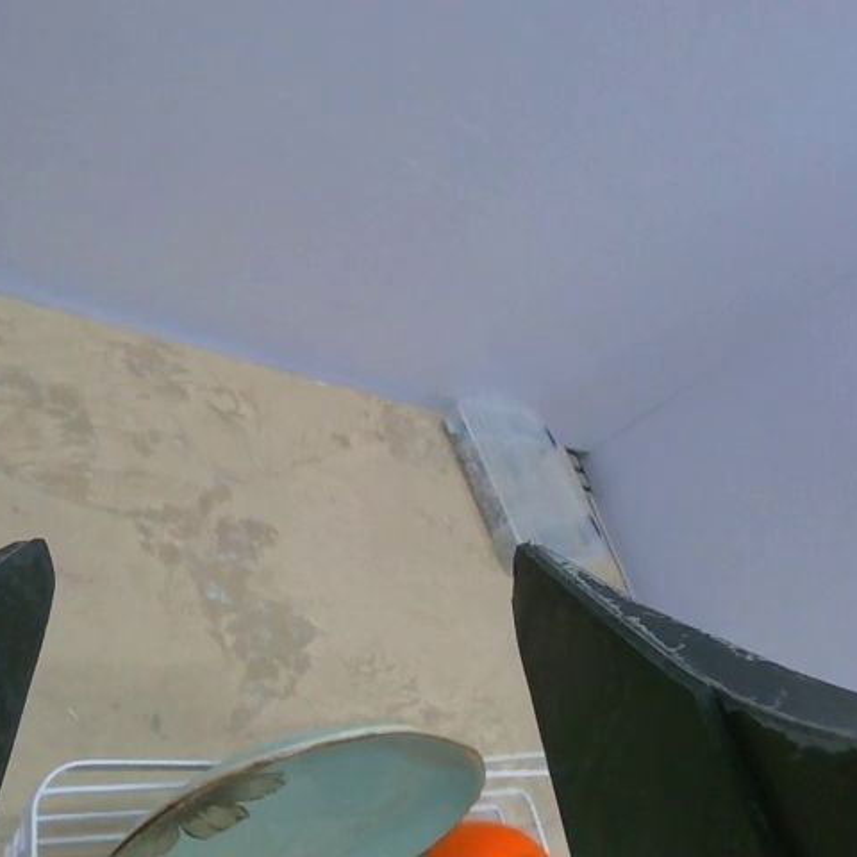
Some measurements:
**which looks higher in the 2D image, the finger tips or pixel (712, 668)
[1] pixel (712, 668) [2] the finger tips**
[2] the finger tips

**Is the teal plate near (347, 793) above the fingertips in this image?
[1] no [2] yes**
[1] no

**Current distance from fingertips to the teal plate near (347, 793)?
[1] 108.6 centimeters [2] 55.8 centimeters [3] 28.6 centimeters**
[3] 28.6 centimeters

